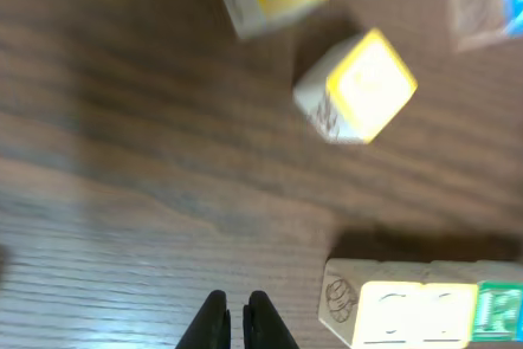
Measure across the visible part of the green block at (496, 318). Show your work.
Real size ≈ 2.7 cm
Edge pixels: (493, 339), (502, 282)
Size in the image = √((502 − 493)² + (339 − 282)²) = 58 px
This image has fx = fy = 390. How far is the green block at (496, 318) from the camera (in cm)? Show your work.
Distance = focal length × real size / size in the image = 390 × 2.7 / 58 = 18.2 cm
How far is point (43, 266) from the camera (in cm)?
14.6
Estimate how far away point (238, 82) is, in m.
0.160
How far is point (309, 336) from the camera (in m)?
0.181
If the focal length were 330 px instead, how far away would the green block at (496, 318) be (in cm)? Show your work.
Distance = focal length × real size / size in the image = 330 × 2.7 / 58 = 15.4 cm
